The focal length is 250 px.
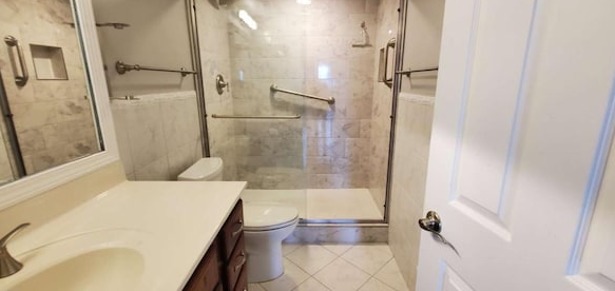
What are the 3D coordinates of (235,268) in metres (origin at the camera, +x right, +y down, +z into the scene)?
(-0.30, 0.51, 1.06)

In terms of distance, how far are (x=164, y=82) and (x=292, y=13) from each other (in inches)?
56.7

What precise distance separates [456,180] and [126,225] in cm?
98

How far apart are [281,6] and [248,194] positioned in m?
1.73

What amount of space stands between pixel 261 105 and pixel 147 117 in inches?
45.8

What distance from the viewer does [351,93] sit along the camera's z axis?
274 cm

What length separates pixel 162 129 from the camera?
1488mm

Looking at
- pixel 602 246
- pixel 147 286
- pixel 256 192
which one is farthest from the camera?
pixel 256 192

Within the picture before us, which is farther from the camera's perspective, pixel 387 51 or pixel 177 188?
pixel 387 51

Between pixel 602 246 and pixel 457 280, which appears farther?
pixel 457 280

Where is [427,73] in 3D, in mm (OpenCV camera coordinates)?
(634, -380, 1333)

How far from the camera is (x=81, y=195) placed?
0.92 m

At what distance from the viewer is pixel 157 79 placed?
1463 millimetres

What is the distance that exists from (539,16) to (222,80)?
224cm

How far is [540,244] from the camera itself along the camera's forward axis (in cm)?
45

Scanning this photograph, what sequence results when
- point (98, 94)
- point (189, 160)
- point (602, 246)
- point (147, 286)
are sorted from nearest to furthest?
point (602, 246) < point (147, 286) < point (98, 94) < point (189, 160)

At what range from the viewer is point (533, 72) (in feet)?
1.49

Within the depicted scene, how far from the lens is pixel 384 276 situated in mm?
1738

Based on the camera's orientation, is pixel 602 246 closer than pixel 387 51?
Yes

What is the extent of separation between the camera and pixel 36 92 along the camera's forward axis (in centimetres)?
82

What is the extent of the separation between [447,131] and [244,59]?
6.95ft

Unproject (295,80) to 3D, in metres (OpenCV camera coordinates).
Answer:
(-0.11, -0.64, 2.51)

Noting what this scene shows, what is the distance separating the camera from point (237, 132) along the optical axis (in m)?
2.39
